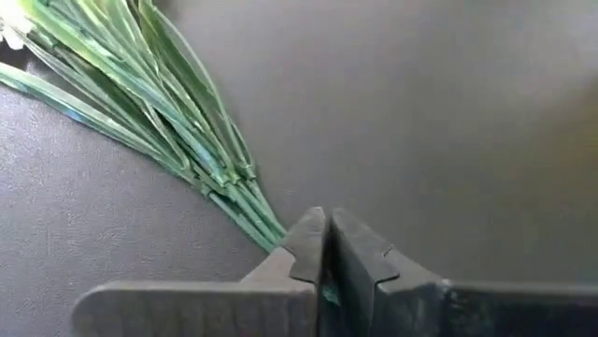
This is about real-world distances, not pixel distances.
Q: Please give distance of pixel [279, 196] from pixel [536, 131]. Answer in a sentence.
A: A string stretched from pixel [279, 196] to pixel [536, 131] would measure 0.105 meters.
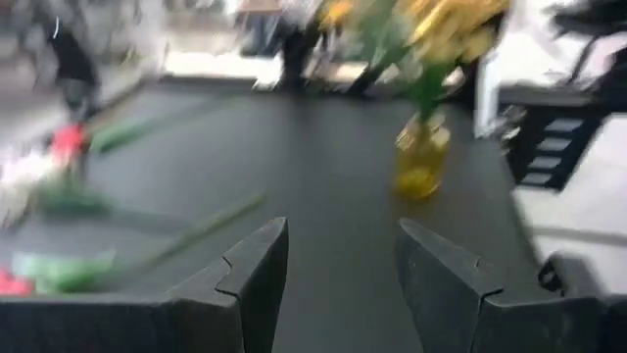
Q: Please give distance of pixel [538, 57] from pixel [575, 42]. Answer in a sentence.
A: A string stretched from pixel [538, 57] to pixel [575, 42] would measure 0.349 meters.
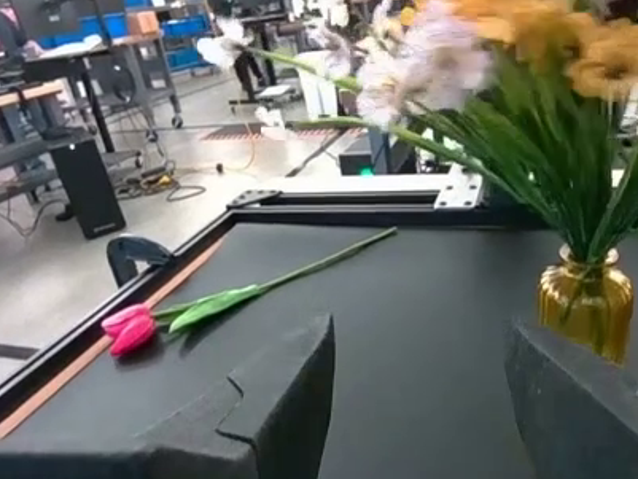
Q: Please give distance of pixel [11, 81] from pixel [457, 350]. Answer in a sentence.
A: A string stretched from pixel [11, 81] to pixel [457, 350] would measure 4.143 meters.
